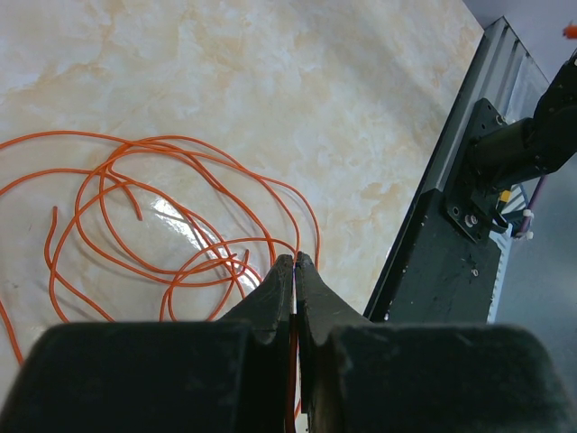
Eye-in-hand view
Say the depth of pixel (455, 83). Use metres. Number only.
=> 0.434
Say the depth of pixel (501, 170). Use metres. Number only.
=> 0.364
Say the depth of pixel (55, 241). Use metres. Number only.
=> 0.180
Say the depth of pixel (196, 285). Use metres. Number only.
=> 0.212
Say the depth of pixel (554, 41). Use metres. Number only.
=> 0.549
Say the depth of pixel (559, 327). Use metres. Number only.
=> 0.418
